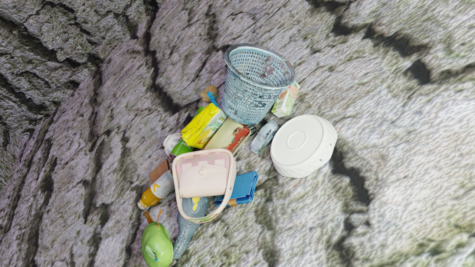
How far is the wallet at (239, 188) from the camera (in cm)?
103.9
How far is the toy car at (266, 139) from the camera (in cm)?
109.4
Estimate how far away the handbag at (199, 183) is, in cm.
100.5
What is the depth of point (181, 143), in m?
1.282
